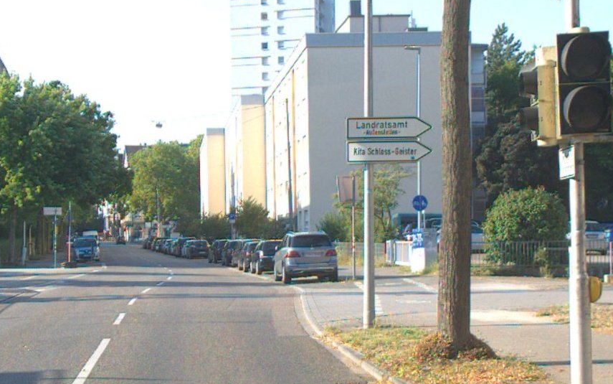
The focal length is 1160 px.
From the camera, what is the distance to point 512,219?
40.6 meters

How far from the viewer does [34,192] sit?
6541 cm

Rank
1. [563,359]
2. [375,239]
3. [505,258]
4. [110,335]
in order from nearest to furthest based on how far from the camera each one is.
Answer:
[563,359]
[110,335]
[505,258]
[375,239]

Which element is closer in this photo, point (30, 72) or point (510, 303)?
point (510, 303)

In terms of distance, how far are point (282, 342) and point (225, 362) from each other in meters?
2.73

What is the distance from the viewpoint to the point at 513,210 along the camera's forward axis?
134ft

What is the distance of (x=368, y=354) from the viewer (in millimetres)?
14923

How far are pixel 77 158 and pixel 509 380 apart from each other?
193 ft

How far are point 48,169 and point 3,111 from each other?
4137mm

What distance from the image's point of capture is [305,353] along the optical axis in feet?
51.7

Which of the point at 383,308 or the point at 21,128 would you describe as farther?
the point at 21,128

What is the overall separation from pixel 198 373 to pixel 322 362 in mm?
2050

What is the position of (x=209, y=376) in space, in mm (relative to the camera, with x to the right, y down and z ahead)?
(-1102, 2008, 13137)

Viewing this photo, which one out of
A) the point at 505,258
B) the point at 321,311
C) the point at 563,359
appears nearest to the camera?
the point at 563,359

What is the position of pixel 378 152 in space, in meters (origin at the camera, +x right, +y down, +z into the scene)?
(1.17, -0.61, 19.25)

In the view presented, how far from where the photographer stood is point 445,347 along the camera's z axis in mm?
13137

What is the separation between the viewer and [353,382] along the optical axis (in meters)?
12.9

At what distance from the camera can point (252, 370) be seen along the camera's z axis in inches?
546

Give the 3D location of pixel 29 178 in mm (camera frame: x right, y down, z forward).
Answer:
(-16022, -777, 65968)

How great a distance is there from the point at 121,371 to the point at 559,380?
5.00m

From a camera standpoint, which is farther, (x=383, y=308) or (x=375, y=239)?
(x=375, y=239)

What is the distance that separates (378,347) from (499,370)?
11.6 feet

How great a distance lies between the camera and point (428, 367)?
12675 millimetres
